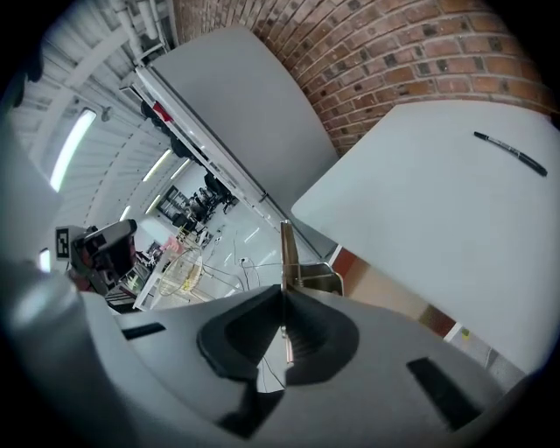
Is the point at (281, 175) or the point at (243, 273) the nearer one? The point at (281, 175).
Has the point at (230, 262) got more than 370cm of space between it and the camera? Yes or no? No.
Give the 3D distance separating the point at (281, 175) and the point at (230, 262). 161.2cm.
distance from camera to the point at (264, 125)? 49.4cm.
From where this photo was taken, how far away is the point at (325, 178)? 27.0cm.
